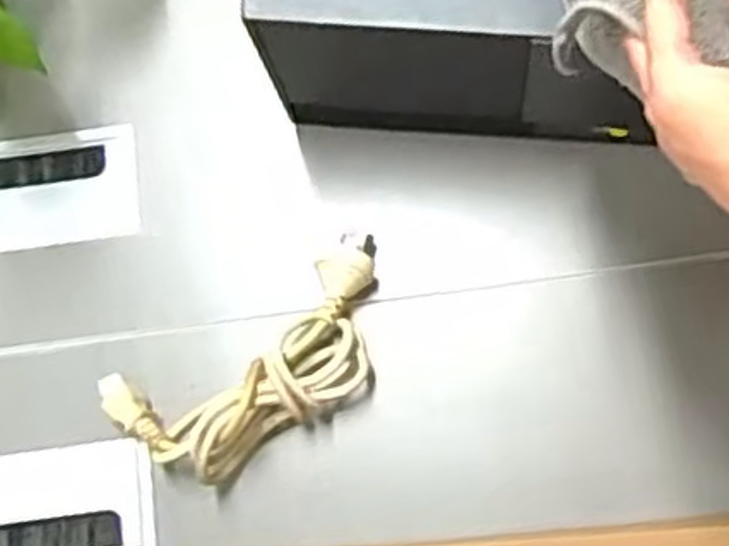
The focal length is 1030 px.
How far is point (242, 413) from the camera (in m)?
0.63
